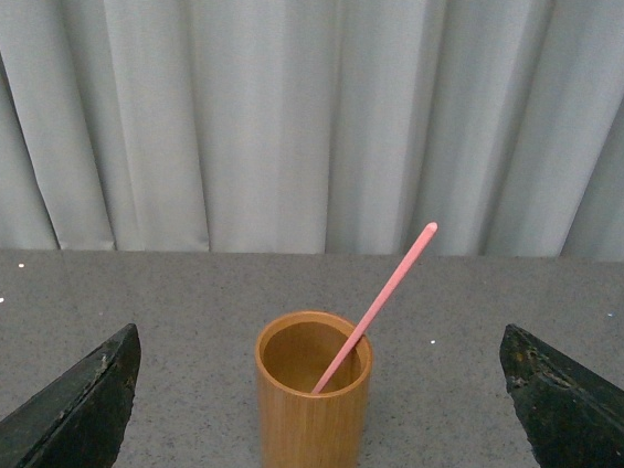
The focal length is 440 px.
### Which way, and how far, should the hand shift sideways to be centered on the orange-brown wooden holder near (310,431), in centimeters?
right by 1.5 cm

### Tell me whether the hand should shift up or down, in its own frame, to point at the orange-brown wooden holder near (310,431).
down

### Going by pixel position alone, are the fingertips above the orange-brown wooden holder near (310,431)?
yes

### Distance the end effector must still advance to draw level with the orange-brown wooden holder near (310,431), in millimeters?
113 mm

